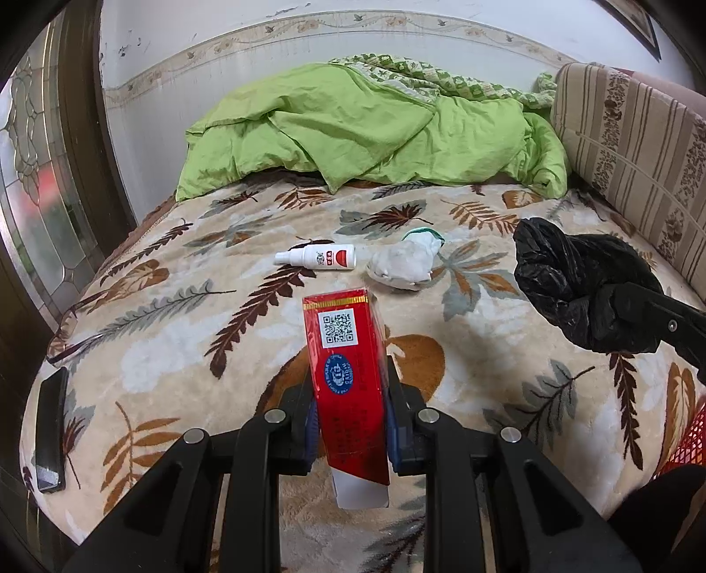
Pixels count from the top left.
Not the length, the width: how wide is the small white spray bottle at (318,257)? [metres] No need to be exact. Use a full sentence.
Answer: The small white spray bottle at (318,257) is approximately 0.03 m in width.
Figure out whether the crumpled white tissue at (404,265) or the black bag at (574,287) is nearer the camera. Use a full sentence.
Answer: For the black bag at (574,287) versus the crumpled white tissue at (404,265), closer to the camera is the black bag.
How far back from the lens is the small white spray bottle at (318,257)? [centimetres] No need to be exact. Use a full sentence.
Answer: From the viewpoint of this photo, the small white spray bottle at (318,257) is 31 cm away.
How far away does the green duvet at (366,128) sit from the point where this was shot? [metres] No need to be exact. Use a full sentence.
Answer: The camera is separated from the green duvet at (366,128) by 0.51 m.
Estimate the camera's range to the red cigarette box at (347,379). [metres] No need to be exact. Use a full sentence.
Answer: The depth of the red cigarette box at (347,379) is 0.09 m.
